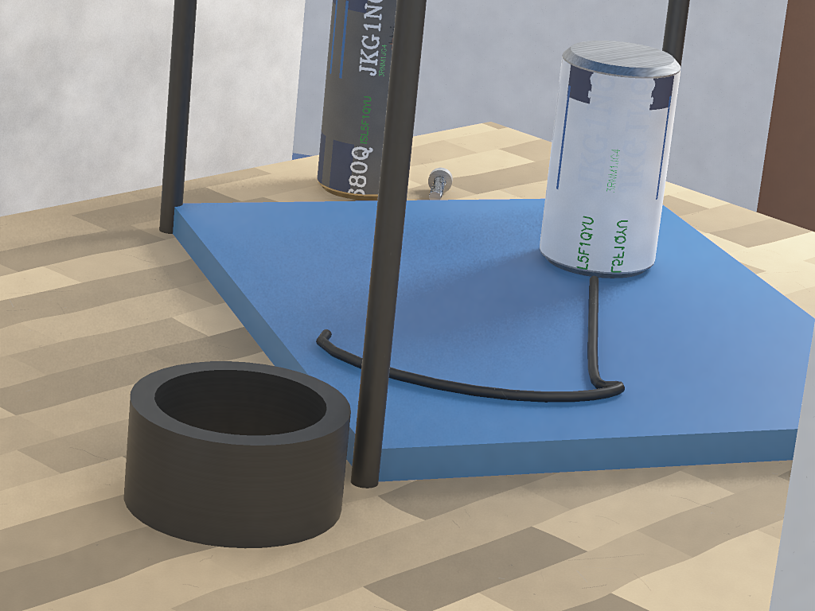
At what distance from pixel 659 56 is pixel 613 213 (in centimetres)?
9.2

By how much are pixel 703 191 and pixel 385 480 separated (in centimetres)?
311.3

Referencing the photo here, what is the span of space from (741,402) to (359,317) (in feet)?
0.674

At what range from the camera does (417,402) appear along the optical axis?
123.2 centimetres

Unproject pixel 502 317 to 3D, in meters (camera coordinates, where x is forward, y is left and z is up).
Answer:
(1.358, -0.050, -0.007)

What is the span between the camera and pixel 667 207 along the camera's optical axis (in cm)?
163.5

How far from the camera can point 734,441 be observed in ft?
4.062

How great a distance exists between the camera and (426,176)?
1.649 m

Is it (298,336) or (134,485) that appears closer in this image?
(134,485)

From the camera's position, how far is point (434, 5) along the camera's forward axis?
4.236 metres

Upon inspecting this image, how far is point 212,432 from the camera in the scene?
43.02 inches

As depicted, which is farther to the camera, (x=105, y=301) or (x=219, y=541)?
(x=105, y=301)

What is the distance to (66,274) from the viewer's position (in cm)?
140.7

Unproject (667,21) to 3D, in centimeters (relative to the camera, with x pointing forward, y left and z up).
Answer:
(155.5, -15.8, 17.2)

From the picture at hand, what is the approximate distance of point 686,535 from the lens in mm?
1156

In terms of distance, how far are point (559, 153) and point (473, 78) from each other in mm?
2849
